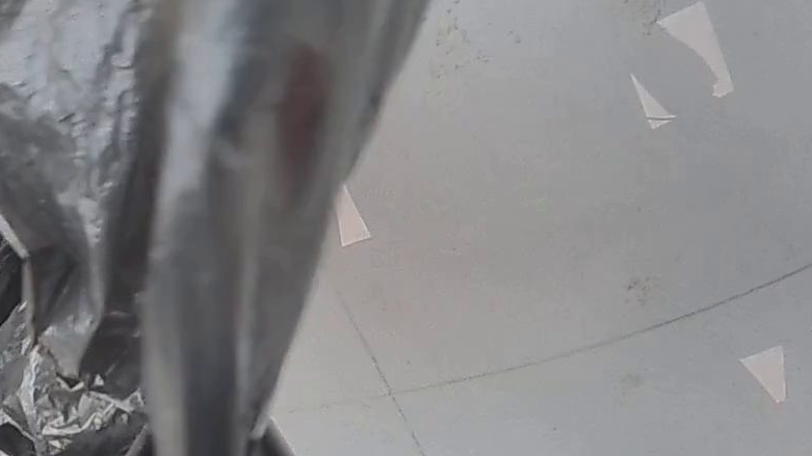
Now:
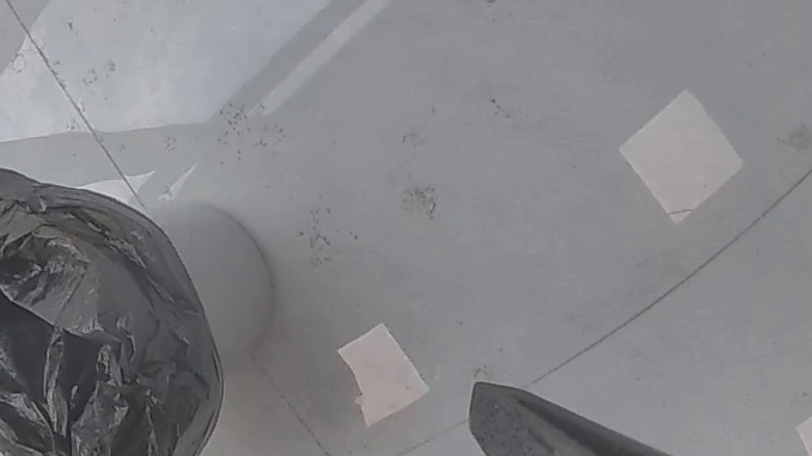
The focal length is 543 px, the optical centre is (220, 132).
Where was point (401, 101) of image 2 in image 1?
out of view
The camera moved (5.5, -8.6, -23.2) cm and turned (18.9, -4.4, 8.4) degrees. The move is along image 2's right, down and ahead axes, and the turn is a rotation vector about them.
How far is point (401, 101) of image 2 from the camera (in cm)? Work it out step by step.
Same point in image 1: out of view, so can't triangulate
Depth by eye ≈ 47.1 cm
